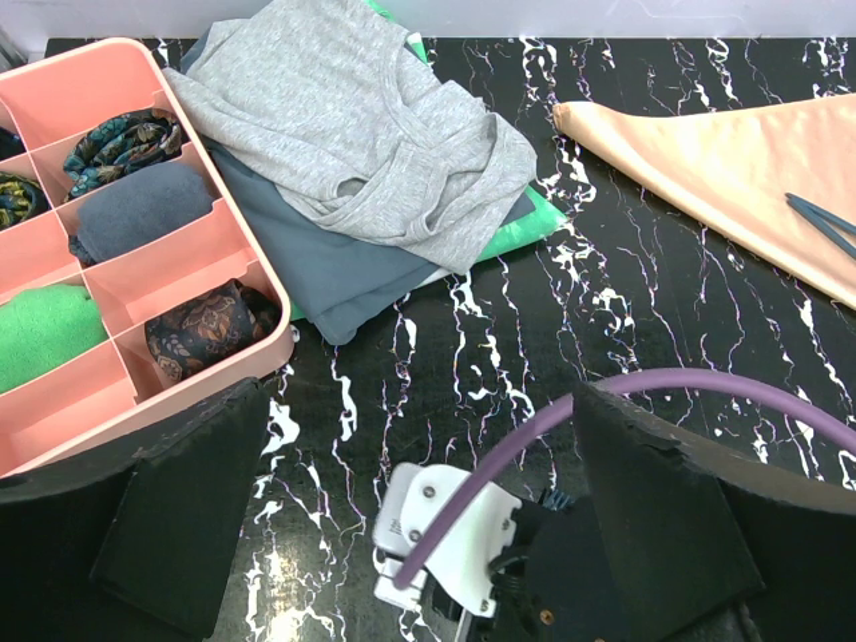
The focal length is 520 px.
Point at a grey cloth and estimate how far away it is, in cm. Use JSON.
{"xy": [310, 90], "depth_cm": 45.9}
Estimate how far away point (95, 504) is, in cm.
7.0
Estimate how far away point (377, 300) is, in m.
0.424
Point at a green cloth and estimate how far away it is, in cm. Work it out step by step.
Location: (48, 324)
Endpoints: (20, 293), (56, 366)
Apparent span = √((56 - 20)² + (366 - 293)²) = 81 px
Actual span ≈ 5.5 cm
Distance from the camera = focal length · actual span / apparent span = 520 · 5.5 / 81 = 35.3 cm
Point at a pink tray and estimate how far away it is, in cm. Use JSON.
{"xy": [109, 393], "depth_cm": 40.3}
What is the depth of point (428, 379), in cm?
43.4
